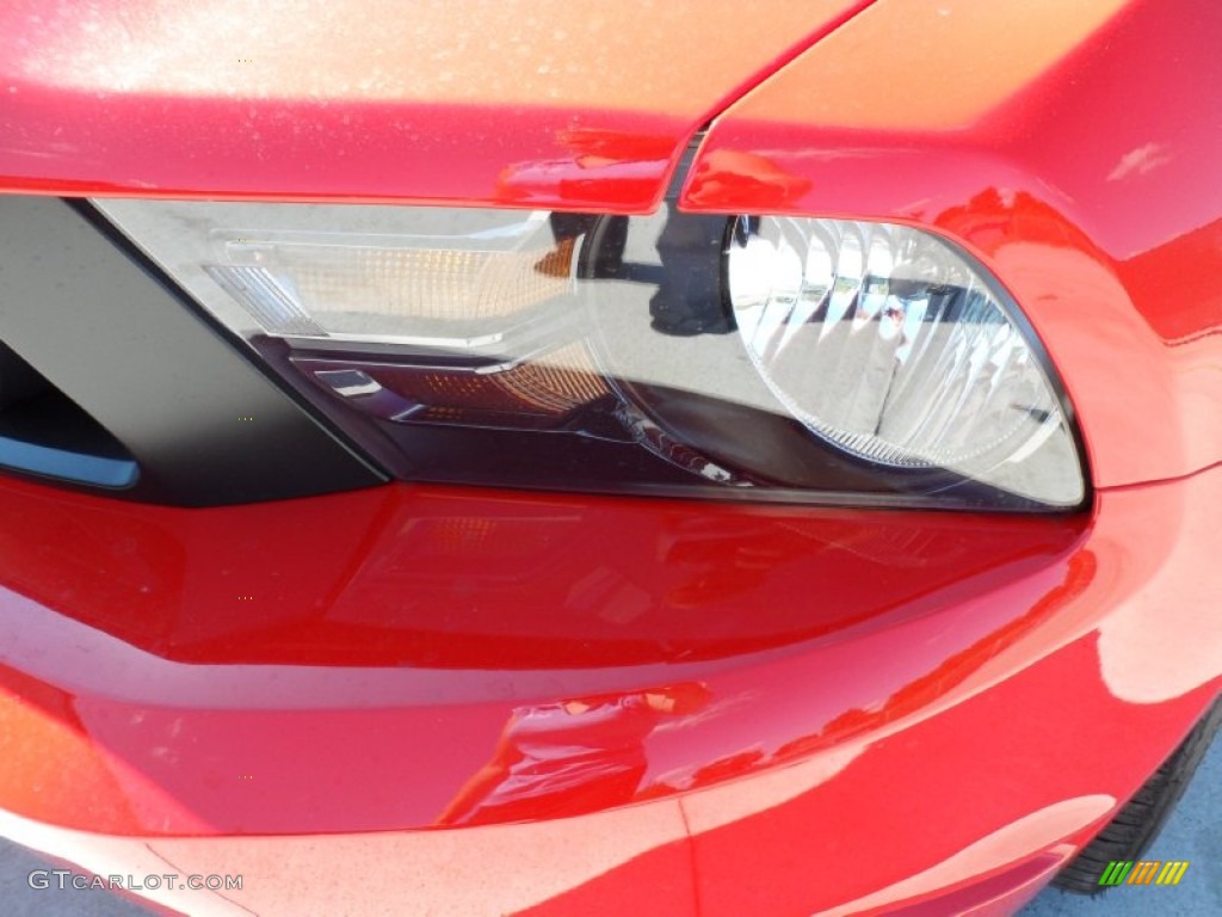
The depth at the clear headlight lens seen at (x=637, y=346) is 89cm.
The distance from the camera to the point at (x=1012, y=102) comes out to 77cm.
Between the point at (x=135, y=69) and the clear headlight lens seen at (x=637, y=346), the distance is 27cm.
